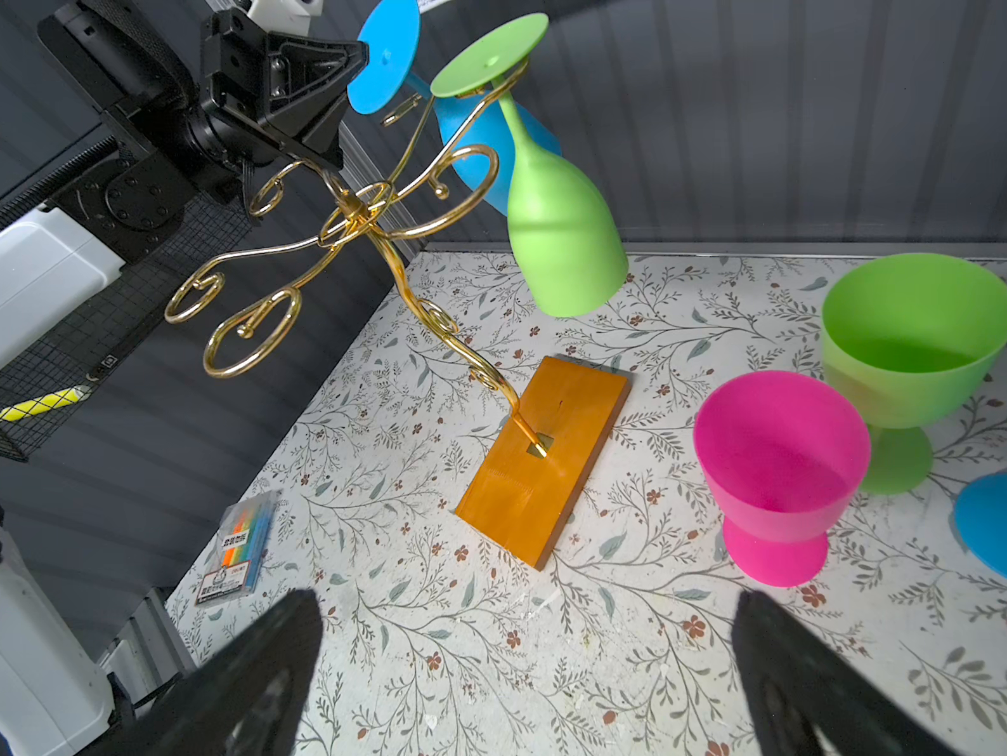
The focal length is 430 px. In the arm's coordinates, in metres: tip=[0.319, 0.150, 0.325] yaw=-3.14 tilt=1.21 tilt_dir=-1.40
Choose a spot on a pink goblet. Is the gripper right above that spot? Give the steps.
Pink goblet: at (780, 432)
Spot straight below the gripper: (698, 716)
Offset right in the picture ~ 0.100 m
Offset up in the picture ~ 0.131 m
Picture right, in the arm's axes = (cos(yaw), sin(yaw)) = (cos(-3.14), sin(-3.14)) = (-1.000, -0.002)
Picture up, in the arm's axes = (-sin(yaw), cos(yaw)) = (0.002, -1.000)
Move = offset right * picture right + offset up * picture up = 0.100 * (-1.000, -0.002) + 0.131 * (0.002, -1.000) = (-0.100, -0.131) m
Goal = tip + move = (0.319, 0.150) + (-0.100, -0.131) = (0.219, 0.019) m
Length of the move = sqrt((-0.100)**2 + (-0.131)**2) = 0.165 m
Lined up (within 0.02 m)? 0.165 >= 0.02, so no
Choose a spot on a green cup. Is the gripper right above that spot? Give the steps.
Green cup: at (919, 315)
Spot straight below the gripper: (698, 716)
Offset right in the picture ~ 0.201 m
Offset up in the picture ~ 0.180 m
Picture right, in the arm's axes = (cos(yaw), sin(yaw)) = (cos(-3.14), sin(-3.14)) = (-1.000, -0.002)
Picture up, in the arm's axes = (-sin(yaw), cos(yaw)) = (0.002, -1.000)
Move = offset right * picture right + offset up * picture up = 0.201 * (-1.000, -0.002) + 0.180 * (0.002, -1.000) = (-0.201, -0.180) m
Goal = tip + move = (0.319, 0.150) + (-0.201, -0.180) = (0.118, -0.030) m
Length of the move = sqrt((-0.201)**2 + (-0.180)**2) = 0.270 m
Lined up (within 0.02 m)? 0.270 >= 0.02, so no
